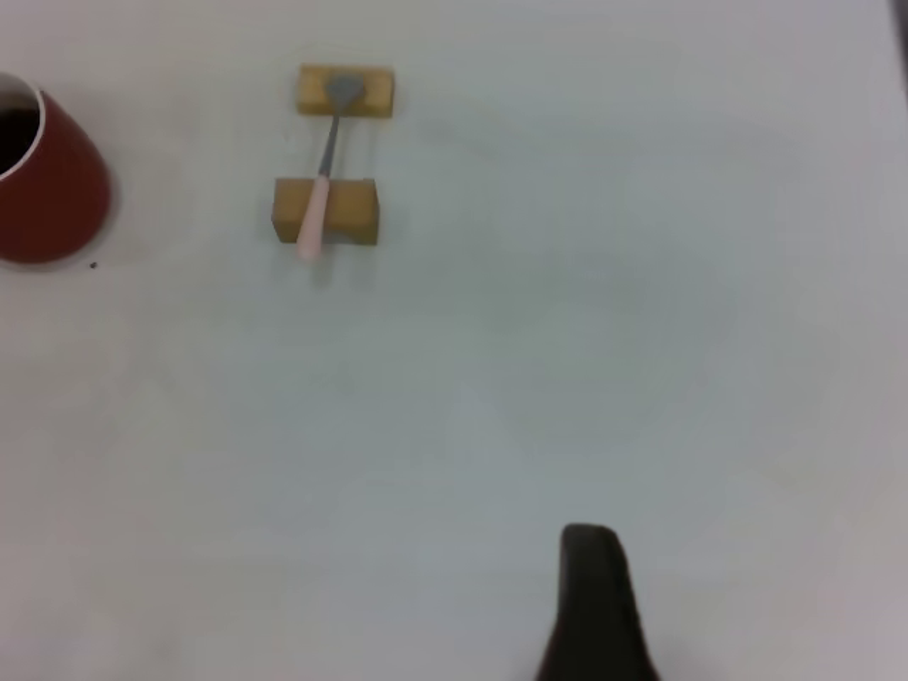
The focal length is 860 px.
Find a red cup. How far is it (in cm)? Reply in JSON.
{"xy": [54, 190], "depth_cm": 48.9}
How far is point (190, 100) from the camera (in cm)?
57.2
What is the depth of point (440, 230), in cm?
53.9
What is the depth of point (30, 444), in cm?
49.2
